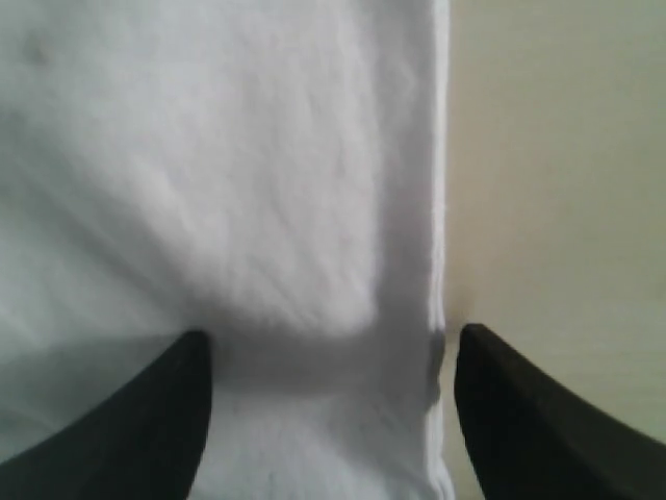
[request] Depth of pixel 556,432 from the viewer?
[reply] Maybe 75 millimeters.
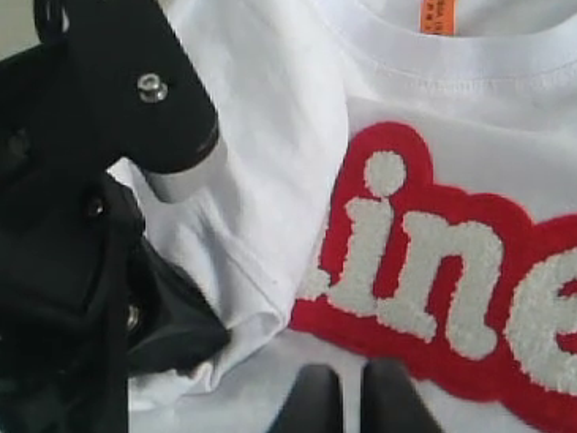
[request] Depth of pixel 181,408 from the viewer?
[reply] Maybe 308 millimeters.
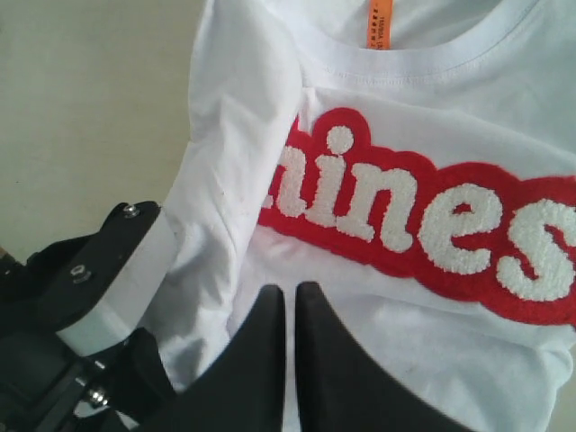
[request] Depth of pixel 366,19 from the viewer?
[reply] Maybe 300 millimeters.
